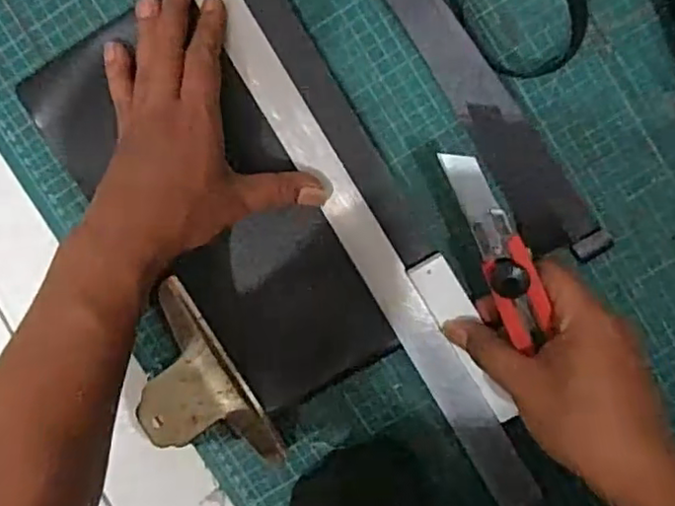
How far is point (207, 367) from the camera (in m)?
0.395
